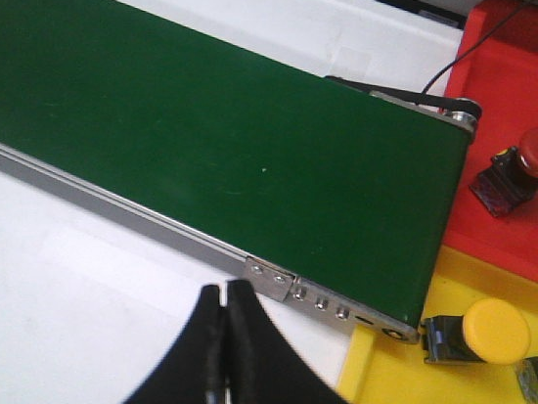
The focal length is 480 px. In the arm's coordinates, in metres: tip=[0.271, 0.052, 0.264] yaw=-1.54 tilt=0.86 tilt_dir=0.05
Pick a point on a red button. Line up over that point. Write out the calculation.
Red button: pixel (511, 175)
Going straight down, the gripper lands at: (239, 397)
Gap right in the image: about 0.203 m
Gap up in the image: about 0.145 m
Image right, in the arm's axes = (cos(yaw), sin(yaw)) = (cos(-1.54), sin(-1.54)) = (0.031, -1.000)
Image up, in the arm's axes = (-sin(yaw), cos(yaw)) = (1.000, 0.031)
Move = gap right * image right + gap up * image up = 0.203 * (0.031, -1.000) + 0.145 * (1.000, 0.031) = (0.151, -0.199) m
Target = tip + move = (0.271, 0.052) + (0.151, -0.199) = (0.422, -0.147) m
Length of the move = sqrt(0.151^2 + (-0.199)^2) = 0.250 m
Lined up already (within 0.02 m)? 0.250 >= 0.02, so no
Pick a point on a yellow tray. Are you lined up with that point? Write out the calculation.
Yellow tray: pixel (381, 378)
Going straight down, the gripper lands at: (239, 397)
Gap right in the image: about 0.100 m
Gap up in the image: about 0.017 m
Image right, in the arm's axes = (cos(yaw), sin(yaw)) = (cos(-1.54), sin(-1.54)) = (0.031, -1.000)
Image up, in the arm's axes = (-sin(yaw), cos(yaw)) = (1.000, 0.031)
Move = gap right * image right + gap up * image up = 0.100 * (0.031, -1.000) + 0.017 * (1.000, 0.031) = (0.020, -0.099) m
Target = tip + move = (0.271, 0.052) + (0.020, -0.099) = (0.291, -0.047) m
Length of the move = sqrt(0.020^2 + (-0.099)^2) = 0.101 m
Lined up (within 0.02 m)? 0.101 >= 0.02, so no
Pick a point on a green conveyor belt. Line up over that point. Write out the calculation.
Green conveyor belt: pixel (187, 112)
Going straight down, the gripper lands at: (239, 397)
Gap right in the image: about -0.031 m
Gap up in the image: about 0.188 m
Image right, in the arm's axes = (cos(yaw), sin(yaw)) = (cos(-1.54), sin(-1.54)) = (0.031, -1.000)
Image up, in the arm's axes = (-sin(yaw), cos(yaw)) = (1.000, 0.031)
Move = gap right * image right + gap up * image up = -0.031 * (0.031, -1.000) + 0.188 * (1.000, 0.031) = (0.187, 0.037) m
Target = tip + move = (0.271, 0.052) + (0.187, 0.037) = (0.458, 0.089) m
Length of the move = sqrt(0.187^2 + 0.037^2) = 0.191 m
Lined up already (within 0.02 m)? 0.191 >= 0.02, so no
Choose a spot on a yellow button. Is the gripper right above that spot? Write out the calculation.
Yellow button: pixel (484, 333)
Going straight down, the gripper lands at: (239, 397)
Gap right in the image: about 0.141 m
Gap up in the image: about 0.030 m
Image right, in the arm's axes = (cos(yaw), sin(yaw)) = (cos(-1.54), sin(-1.54)) = (0.031, -1.000)
Image up, in the arm's axes = (-sin(yaw), cos(yaw)) = (1.000, 0.031)
Move = gap right * image right + gap up * image up = 0.141 * (0.031, -1.000) + 0.030 * (1.000, 0.031) = (0.034, -0.140) m
Target = tip + move = (0.271, 0.052) + (0.034, -0.140) = (0.305, -0.088) m
Length of the move = sqrt(0.034^2 + (-0.140)^2) = 0.144 m
Lined up (within 0.02 m)? 0.144 >= 0.02, so no
